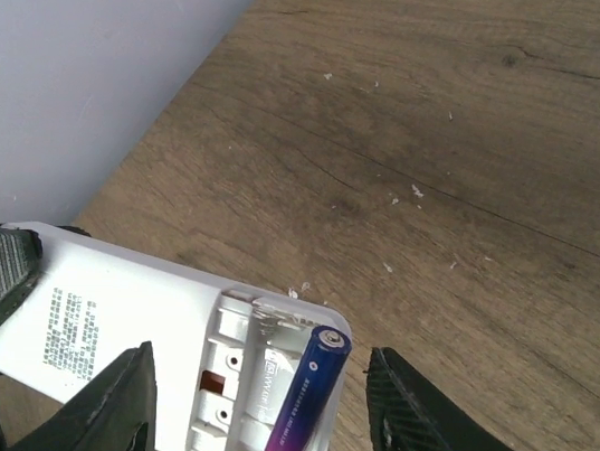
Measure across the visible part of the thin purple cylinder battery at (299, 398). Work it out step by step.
Real span ~ 1.0 cm
Opposite edges: (287, 393), (323, 409)
Apparent span = sqrt((323 - 287)**2 + (409 - 393)**2) = 39 px
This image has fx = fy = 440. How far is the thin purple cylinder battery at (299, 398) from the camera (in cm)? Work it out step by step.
Distance = focal length * real span / apparent span = 440 * 1.0 / 39 = 11.3 cm
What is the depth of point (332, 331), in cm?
11.2
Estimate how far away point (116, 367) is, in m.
0.085
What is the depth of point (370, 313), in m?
0.343
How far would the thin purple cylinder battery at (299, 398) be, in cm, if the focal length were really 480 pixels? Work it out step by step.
Distance = focal length * real span / apparent span = 480 * 1.0 / 39 = 12.3 cm
